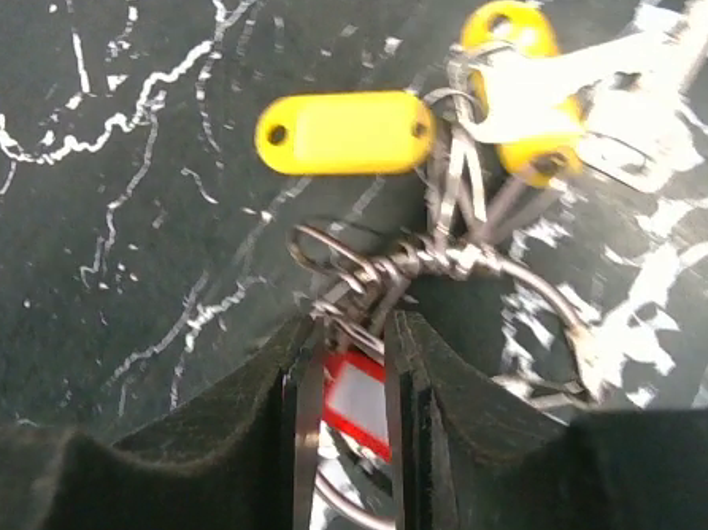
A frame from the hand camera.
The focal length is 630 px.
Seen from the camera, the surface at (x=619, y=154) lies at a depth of 15.6 cm.
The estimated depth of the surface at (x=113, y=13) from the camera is 18.1 cm.
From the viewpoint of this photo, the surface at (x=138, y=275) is 19.3 cm away.
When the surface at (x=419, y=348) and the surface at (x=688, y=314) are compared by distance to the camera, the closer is the surface at (x=419, y=348).
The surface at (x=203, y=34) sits 17.6 cm from the camera.
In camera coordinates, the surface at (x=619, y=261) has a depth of 16.0 cm.
